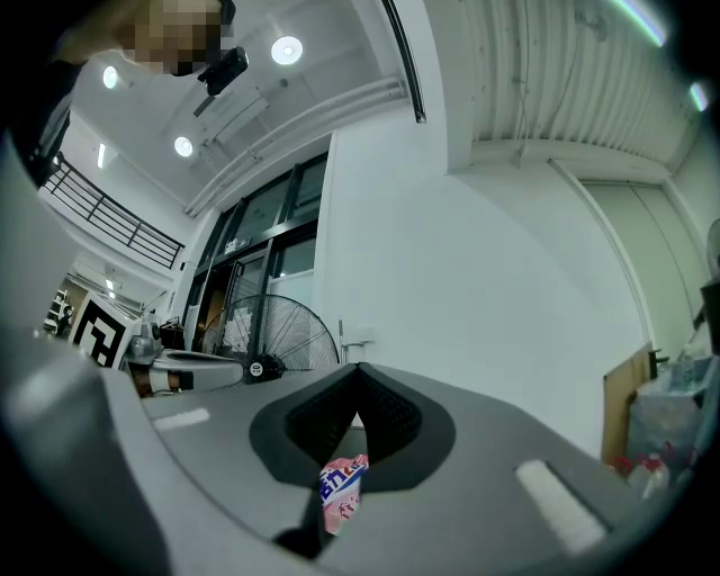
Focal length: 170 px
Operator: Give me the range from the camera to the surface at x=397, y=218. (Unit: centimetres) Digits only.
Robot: 116.2
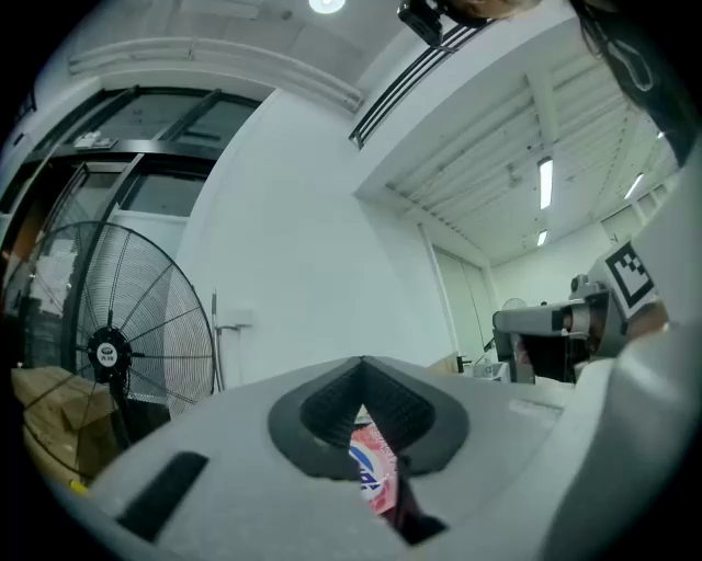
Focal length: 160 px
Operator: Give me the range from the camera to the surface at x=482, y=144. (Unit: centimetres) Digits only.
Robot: 118.2
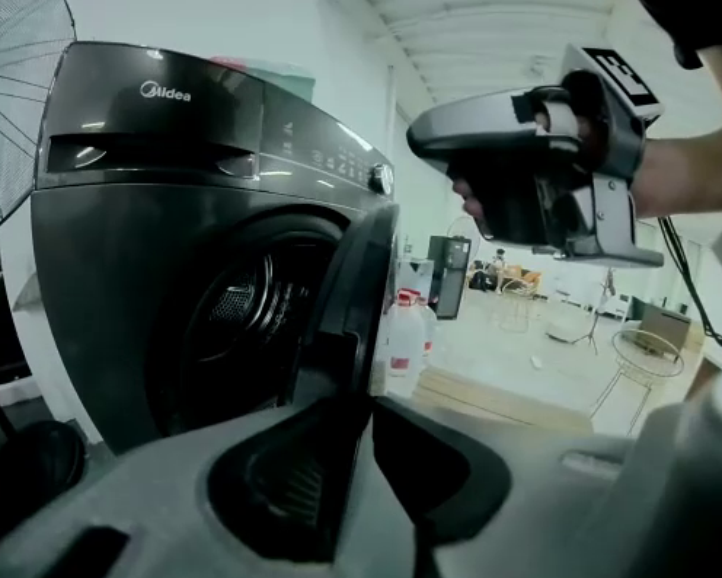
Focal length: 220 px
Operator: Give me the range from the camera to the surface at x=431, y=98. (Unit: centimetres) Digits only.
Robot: 230.9
